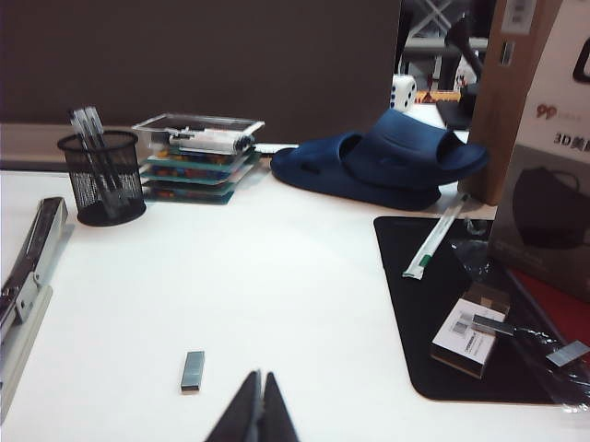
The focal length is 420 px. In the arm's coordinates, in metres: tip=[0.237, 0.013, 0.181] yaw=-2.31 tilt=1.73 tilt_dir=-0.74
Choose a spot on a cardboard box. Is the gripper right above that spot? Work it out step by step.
Cardboard box: pixel (544, 138)
Where the gripper would land: below the picture
Offset right in the picture ≈ 0.218 m
Offset up in the picture ≈ 0.301 m
Picture right, in the arm's axes = (cos(yaw), sin(yaw)) = (cos(-2.31), sin(-2.31)) = (-0.674, -0.739)
Picture up, in the arm's axes = (-sin(yaw), cos(yaw)) = (0.739, -0.674)
Move = offset right × picture right + offset up × picture up = 0.218 × (-0.674, -0.739) + 0.301 × (0.739, -0.674) = (0.076, -0.364) m
New position = tip + move = (0.237, 0.013) + (0.076, -0.364) = (0.313, -0.351) m
Distance to move = √(0.076² + (-0.364)²) = 0.372 m
Lined up (within 0.02 m)? 0.372 ≥ 0.02, so no
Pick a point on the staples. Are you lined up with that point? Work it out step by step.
Staples: pixel (192, 370)
Where the gripper would land: below the picture
Offset right in the picture ≈ -0.074 m
Offset up in the picture ≈ 0.168 m
Picture right, in the arm's axes = (cos(yaw), sin(yaw)) = (cos(-2.31), sin(-2.31)) = (-0.674, -0.739)
Picture up, in the arm's axes = (-sin(yaw), cos(yaw)) = (0.739, -0.674)
Move = offset right × picture right + offset up × picture up = -0.074 × (-0.674, -0.739) + 0.168 × (0.739, -0.674) = (0.174, -0.059) m
New position = tip + move = (0.237, 0.013) + (0.174, -0.059) = (0.411, -0.046) m
Distance to move = √(0.174² + (-0.059)²) = 0.184 m
Lined up (within 0.02 m)? 0.184 ≥ 0.02, so no
